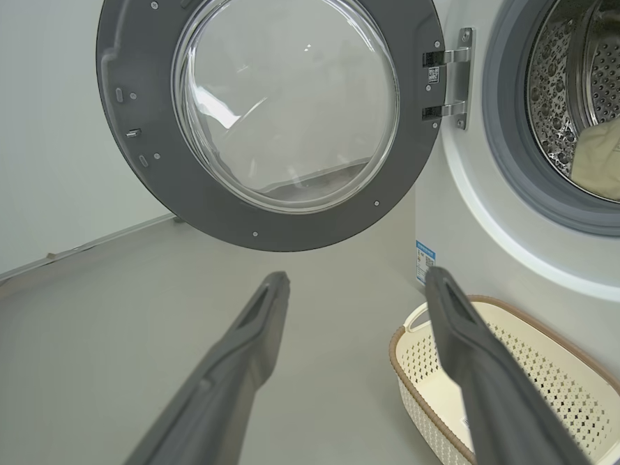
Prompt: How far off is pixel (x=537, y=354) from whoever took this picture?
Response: 48.4cm

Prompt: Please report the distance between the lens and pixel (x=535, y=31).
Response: 41.3cm

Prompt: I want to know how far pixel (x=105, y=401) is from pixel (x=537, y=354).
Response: 76.2cm

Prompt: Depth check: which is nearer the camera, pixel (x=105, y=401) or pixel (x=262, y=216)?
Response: pixel (x=262, y=216)

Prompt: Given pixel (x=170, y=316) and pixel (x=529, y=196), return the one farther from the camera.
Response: pixel (x=170, y=316)

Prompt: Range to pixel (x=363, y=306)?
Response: 77.1cm

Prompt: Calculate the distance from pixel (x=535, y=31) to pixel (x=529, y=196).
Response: 21.9cm

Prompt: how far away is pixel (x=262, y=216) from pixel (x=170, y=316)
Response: 46.6cm

